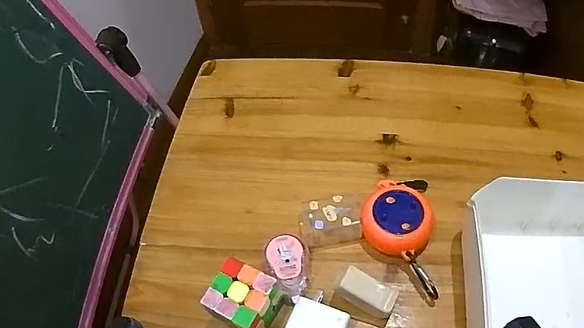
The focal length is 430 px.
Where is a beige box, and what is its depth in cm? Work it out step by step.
Pixel: (364, 293)
Edge pixels: (337, 283), (392, 313)
Span in the image = √((392 - 337)² + (313 - 283)²) = 63 px
Physical span ≈ 5.8 cm
Distance from the camera = focal length × physical span / span in the image = 430 × 5.8 / 63 = 39.6 cm
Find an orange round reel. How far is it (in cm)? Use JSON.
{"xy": [397, 220], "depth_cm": 42.4}
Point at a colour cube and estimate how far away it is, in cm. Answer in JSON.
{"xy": [241, 297], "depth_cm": 36.9}
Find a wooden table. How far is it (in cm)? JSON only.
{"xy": [292, 125], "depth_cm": 54.3}
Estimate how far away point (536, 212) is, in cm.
41.0
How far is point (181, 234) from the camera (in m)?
0.47
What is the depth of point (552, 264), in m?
0.42
